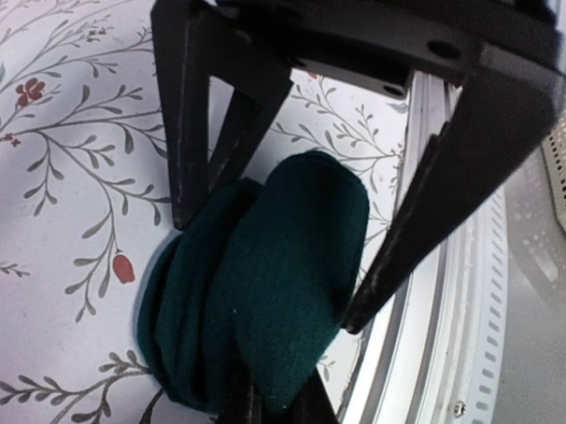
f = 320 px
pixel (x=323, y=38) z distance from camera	10 centimeters
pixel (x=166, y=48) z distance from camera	8 centimeters
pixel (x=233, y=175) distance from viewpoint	12 centimeters
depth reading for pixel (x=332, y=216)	10 centimeters
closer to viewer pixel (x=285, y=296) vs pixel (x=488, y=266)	pixel (x=285, y=296)
